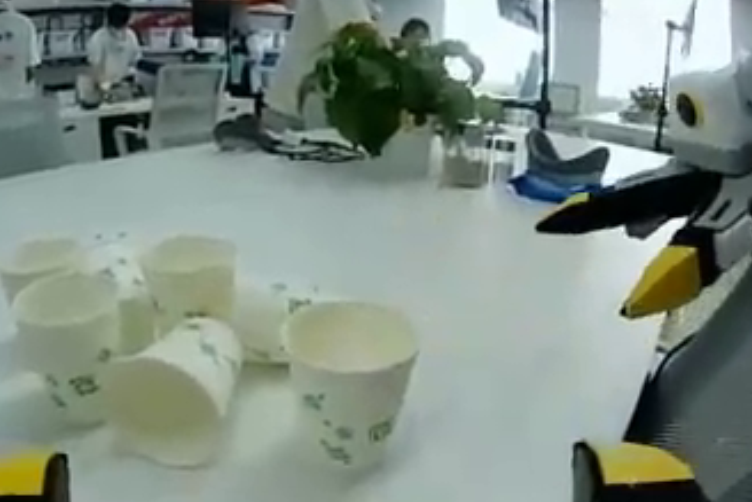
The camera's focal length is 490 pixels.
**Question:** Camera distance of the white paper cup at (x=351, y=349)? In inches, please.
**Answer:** Seen from the camera, the white paper cup at (x=351, y=349) lies at a depth of 10.6 in.

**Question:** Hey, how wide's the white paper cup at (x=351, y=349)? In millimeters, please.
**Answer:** Width-wise, the white paper cup at (x=351, y=349) comes in at 57 mm.

